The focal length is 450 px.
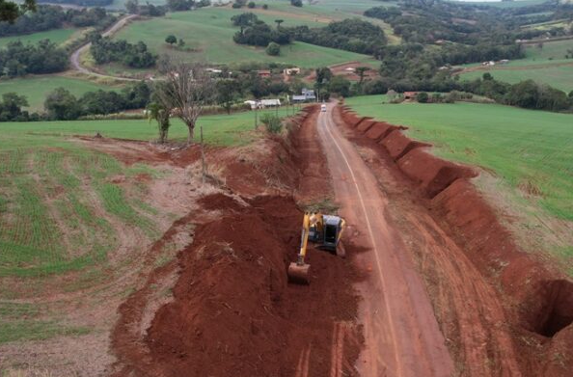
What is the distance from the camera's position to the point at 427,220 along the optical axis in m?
27.5

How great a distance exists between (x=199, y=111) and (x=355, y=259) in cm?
1997

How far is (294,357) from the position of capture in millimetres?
14771

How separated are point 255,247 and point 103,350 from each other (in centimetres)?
781

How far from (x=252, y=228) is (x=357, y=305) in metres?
5.99

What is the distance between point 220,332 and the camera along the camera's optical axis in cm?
1359

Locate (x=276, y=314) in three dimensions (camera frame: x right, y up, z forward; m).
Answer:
(-0.37, -4.65, 16.49)

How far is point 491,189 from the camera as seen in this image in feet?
92.9

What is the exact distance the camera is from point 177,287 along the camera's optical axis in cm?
1631

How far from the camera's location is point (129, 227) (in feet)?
68.3

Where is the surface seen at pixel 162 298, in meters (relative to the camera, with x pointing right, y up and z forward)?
(-4.32, -3.85, 15.84)

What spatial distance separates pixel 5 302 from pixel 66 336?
2666 mm

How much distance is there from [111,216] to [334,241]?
10.6 metres

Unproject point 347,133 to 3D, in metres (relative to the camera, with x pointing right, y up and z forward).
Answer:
(7.70, 6.85, 56.74)

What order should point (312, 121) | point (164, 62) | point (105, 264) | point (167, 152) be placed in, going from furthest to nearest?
point (312, 121)
point (164, 62)
point (167, 152)
point (105, 264)

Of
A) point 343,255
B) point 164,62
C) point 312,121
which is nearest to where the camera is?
point 343,255

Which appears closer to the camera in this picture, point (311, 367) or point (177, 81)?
point (311, 367)

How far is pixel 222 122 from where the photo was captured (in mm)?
56263

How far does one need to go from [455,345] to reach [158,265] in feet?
37.9

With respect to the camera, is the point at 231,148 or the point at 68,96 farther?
the point at 68,96

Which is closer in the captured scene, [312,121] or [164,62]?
[164,62]

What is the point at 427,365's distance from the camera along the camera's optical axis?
14618 mm

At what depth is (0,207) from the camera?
20183 millimetres
